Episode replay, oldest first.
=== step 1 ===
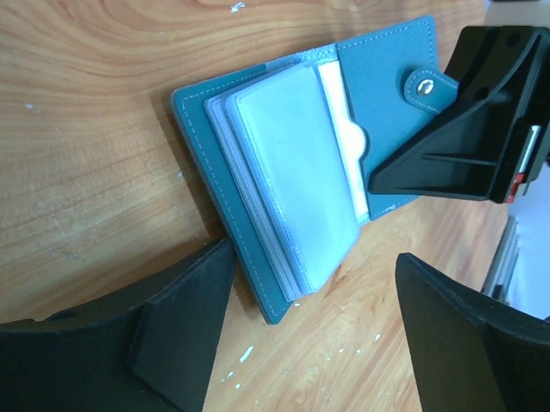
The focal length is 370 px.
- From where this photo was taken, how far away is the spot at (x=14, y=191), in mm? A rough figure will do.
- 105mm.
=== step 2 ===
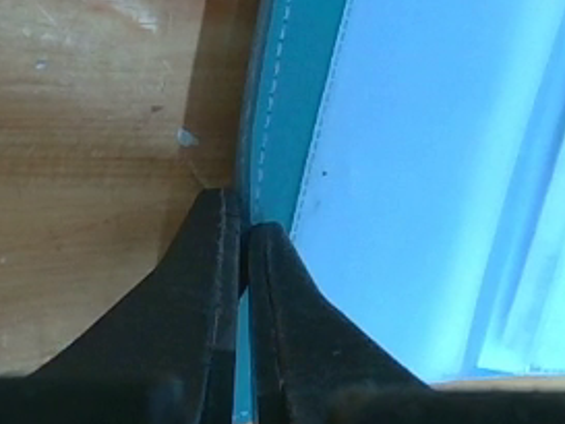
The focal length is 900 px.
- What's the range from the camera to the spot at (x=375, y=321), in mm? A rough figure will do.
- 170mm.
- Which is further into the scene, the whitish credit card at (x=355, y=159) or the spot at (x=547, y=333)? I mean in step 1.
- The whitish credit card at (x=355, y=159).
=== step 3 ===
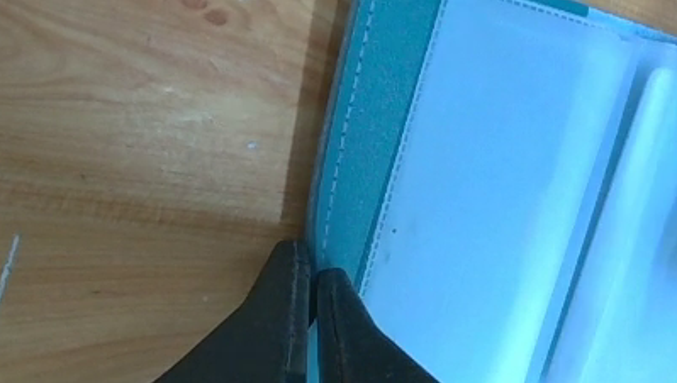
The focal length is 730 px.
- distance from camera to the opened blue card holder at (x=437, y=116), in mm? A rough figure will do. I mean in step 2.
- 162mm.
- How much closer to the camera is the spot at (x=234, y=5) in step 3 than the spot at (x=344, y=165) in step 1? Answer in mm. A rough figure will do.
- 66mm.
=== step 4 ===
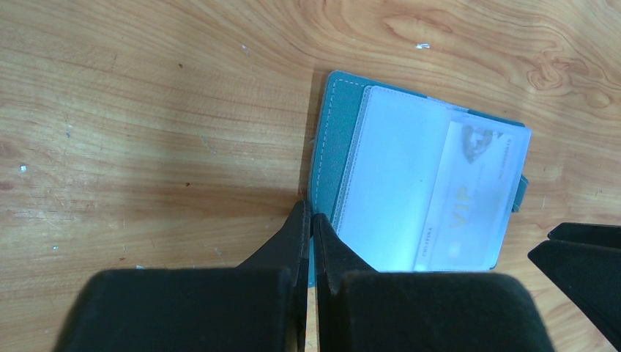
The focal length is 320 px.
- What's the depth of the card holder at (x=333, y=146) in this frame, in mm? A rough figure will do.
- 147mm.
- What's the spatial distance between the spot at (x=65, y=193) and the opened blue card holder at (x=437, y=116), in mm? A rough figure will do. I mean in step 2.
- 67mm.
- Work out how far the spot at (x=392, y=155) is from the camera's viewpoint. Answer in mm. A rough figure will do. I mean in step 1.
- 208mm.
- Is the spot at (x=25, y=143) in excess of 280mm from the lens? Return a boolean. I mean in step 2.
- False
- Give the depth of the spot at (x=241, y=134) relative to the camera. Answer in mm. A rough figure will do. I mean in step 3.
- 141mm.
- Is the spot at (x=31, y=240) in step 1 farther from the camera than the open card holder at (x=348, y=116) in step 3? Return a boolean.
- False
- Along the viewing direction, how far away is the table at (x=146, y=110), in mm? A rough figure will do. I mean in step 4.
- 114mm.
